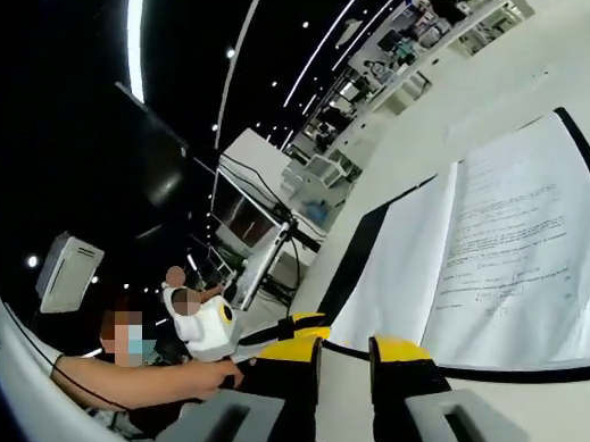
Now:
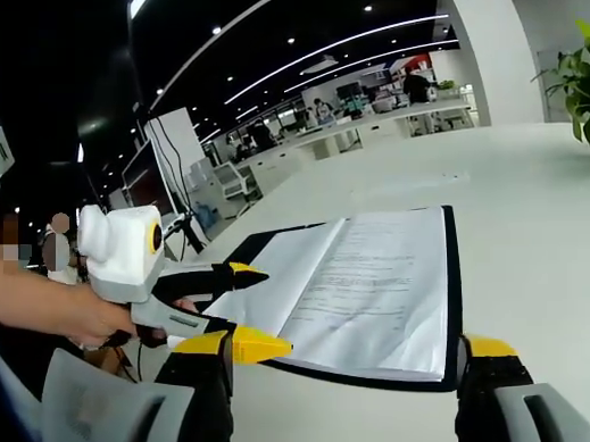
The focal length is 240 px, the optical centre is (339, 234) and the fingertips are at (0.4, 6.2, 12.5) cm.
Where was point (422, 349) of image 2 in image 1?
out of view
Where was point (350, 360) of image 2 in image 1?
[520, 353]
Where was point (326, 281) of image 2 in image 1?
[465, 248]
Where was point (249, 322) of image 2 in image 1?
[386, 325]
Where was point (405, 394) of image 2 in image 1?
[588, 384]
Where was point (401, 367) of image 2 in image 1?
[583, 352]
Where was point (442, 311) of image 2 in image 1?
out of view
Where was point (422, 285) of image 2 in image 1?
[580, 222]
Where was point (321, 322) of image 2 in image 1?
[473, 305]
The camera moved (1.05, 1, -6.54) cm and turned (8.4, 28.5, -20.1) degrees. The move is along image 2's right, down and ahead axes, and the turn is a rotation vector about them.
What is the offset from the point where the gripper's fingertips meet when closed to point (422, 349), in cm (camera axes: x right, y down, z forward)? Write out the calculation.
Same point in image 1: out of view, so can't triangulate
Estimated depth ≈ 18.0 cm
Right of the camera ≈ 7.1 cm
Down from the camera ≈ 9.8 cm
Offset = (right, down, depth) - fingertips = (7.1, 9.8, 18.0) - (0.4, 6.2, 12.5) = (6.7, 3.6, 5.5) cm
Between the fingers? no
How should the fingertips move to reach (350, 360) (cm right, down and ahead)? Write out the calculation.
Same point in image 1: (520, 353)
Lens distortion: too large to triangulate
Estimated depth ≈ 20.0 cm
Right of the camera ≈ 1.0 cm
Down from the camera ≈ 11.6 cm
Offset = (right, down, depth) - fingertips = (1.0, 11.6, 20.0) - (0.4, 6.2, 12.5) = (0.6, 5.4, 7.5) cm
Between the fingers? no
